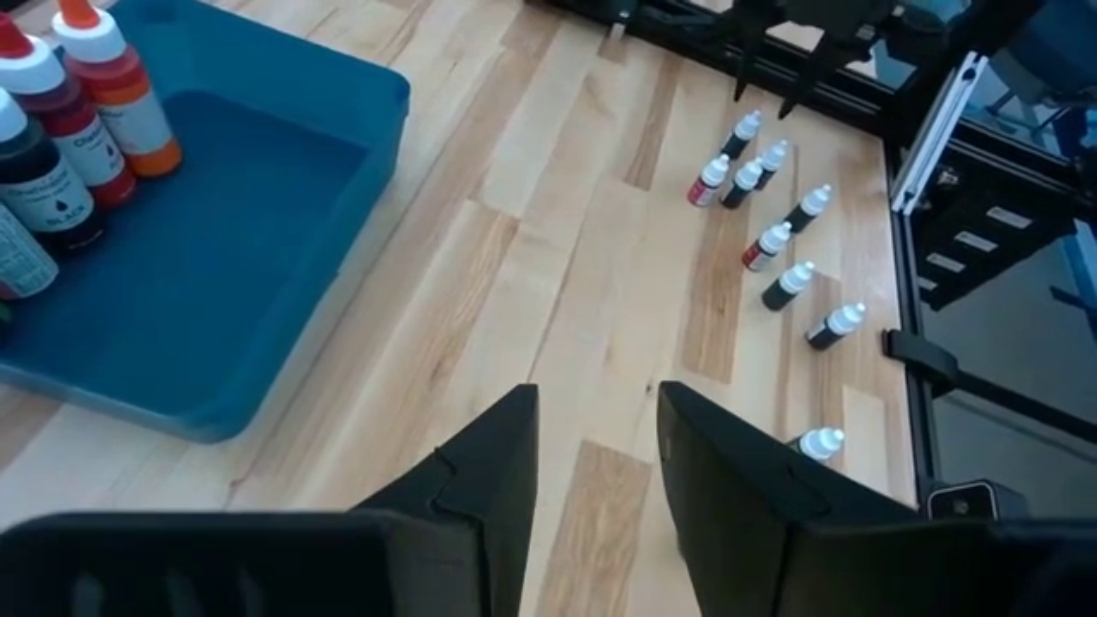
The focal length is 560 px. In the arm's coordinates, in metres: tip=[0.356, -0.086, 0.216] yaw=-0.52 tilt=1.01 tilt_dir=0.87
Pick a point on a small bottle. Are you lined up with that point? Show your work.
Small bottle: pixel (844, 319)
Spot straight below the gripper: (454, 598)
Offset right in the picture ≈ 0.250 m
Offset up in the picture ≈ 0.179 m
Picture right, in the arm's axes = (cos(yaw), sin(yaw)) = (cos(-0.52), sin(-0.52)) = (0.868, -0.497)
Picture up, in the arm's axes = (-sin(yaw), cos(yaw)) = (0.497, 0.868)
Move = offset right × picture right + offset up × picture up = 0.250 × (0.868, -0.497) + 0.179 × (0.497, 0.868) = (0.306, 0.031) m
Goal = tip + move = (0.356, -0.086) + (0.306, 0.031) = (0.662, -0.055) m
Length of the move = √(0.306² + 0.031²) = 0.308 m
Lined up (within 0.02 m)? 0.308 ≥ 0.02, so no
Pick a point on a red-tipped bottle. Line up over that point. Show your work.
Red-tipped bottle: pixel (52, 95)
Spot straight below the gripper: (454, 598)
Offset right in the picture ≈ -0.234 m
Offset up in the picture ≈ 0.202 m
Picture right, in the arm's axes = (cos(yaw), sin(yaw)) = (cos(-0.52), sin(-0.52)) = (0.868, -0.497)
Picture up, in the arm's axes = (-sin(yaw), cos(yaw)) = (0.497, 0.868)
Move = offset right × picture right + offset up × picture up = -0.234 × (0.868, -0.497) + 0.202 × (0.497, 0.868) = (-0.103, 0.292) m
Goal = tip + move = (0.356, -0.086) + (-0.103, 0.292) = (0.253, 0.206) m
Length of the move = √((-0.103)² + 0.292²) = 0.310 m
Lined up to begin with (within 0.02 m)? 0.310 ≥ 0.02, so no
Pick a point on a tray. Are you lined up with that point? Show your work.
Tray: pixel (155, 340)
Spot straight below the gripper: (454, 598)
Offset right in the picture ≈ -0.180 m
Offset up in the picture ≈ 0.121 m
Picture right, in the arm's axes = (cos(yaw), sin(yaw)) = (cos(-0.52), sin(-0.52)) = (0.868, -0.497)
Picture up, in the arm's axes = (-sin(yaw), cos(yaw)) = (0.497, 0.868)
Move = offset right × picture right + offset up × picture up = -0.180 × (0.868, -0.497) + 0.121 × (0.497, 0.868) = (-0.096, 0.194) m
Goal = tip + move = (0.356, -0.086) + (-0.096, 0.194) = (0.260, 0.108) m
Length of the move = √((-0.096)² + 0.194²) = 0.216 m
Lined up (within 0.02 m)? 0.216 ≥ 0.02, so no
